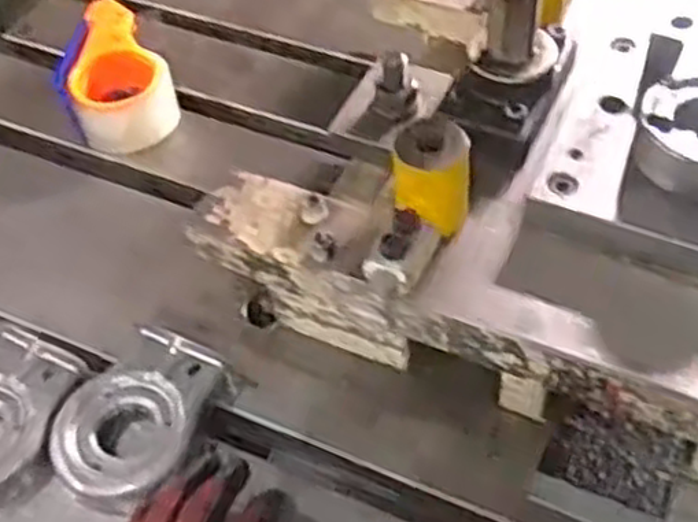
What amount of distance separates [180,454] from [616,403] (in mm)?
299

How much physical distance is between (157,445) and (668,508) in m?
0.347

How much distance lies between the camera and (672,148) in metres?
0.590

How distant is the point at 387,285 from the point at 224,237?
0.144 m

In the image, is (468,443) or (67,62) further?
(67,62)

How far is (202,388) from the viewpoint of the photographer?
66.0 centimetres

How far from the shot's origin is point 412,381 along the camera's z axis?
0.679 meters

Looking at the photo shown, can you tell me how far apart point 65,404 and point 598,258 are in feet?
1.266

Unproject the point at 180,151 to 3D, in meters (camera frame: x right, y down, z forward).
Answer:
(-0.159, -0.105, 0.868)

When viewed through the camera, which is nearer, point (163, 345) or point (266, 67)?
point (163, 345)

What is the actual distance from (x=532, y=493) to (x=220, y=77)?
0.520 metres

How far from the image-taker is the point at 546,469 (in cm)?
61.4

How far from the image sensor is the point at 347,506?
61.9 cm

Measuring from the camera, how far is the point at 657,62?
25.43 inches

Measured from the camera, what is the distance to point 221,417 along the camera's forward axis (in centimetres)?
66.6

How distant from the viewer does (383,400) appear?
67.5 cm

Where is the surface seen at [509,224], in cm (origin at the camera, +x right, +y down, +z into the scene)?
(11.3, -2.6, 63.1)

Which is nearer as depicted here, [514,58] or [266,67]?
[514,58]

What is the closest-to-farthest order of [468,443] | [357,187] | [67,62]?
[468,443]
[357,187]
[67,62]

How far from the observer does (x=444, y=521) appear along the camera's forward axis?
2.000ft

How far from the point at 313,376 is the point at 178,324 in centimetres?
13.5

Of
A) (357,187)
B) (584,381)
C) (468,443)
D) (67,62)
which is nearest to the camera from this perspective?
(584,381)

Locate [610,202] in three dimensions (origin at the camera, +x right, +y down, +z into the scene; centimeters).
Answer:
(17.7, -4.0, 59.8)
